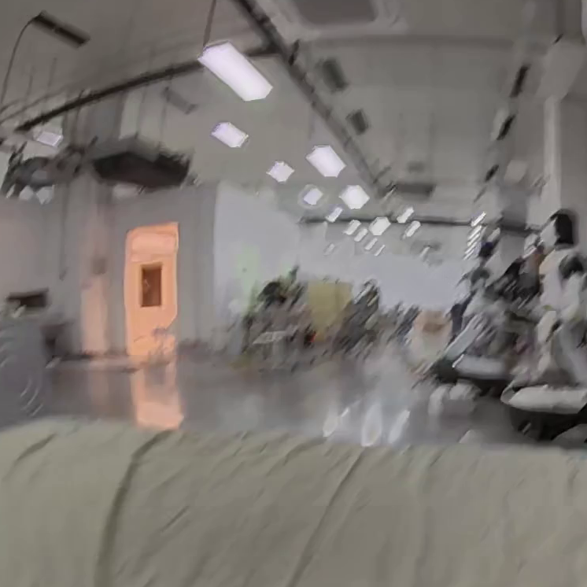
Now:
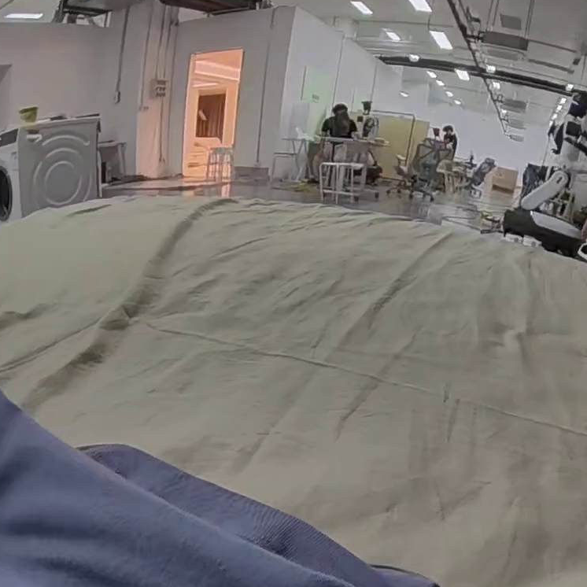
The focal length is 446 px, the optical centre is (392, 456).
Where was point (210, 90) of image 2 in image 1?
[149, 263]
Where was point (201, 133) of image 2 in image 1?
[145, 303]
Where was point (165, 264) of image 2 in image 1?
[110, 555]
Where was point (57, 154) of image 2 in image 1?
[5, 350]
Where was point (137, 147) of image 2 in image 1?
[83, 325]
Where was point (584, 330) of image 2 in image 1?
[466, 571]
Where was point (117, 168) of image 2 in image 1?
[66, 345]
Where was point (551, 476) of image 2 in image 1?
out of view
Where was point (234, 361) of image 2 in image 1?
out of view
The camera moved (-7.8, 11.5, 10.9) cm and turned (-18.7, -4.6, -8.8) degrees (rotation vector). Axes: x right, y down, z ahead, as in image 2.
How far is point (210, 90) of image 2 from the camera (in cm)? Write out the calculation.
In image 1: (149, 263)
Lens distortion: too large to triangulate
Estimated depth ≈ 505.7 cm
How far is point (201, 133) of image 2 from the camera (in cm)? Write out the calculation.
In image 1: (145, 303)
Lens distortion: too large to triangulate
Estimated depth ≈ 548.7 cm
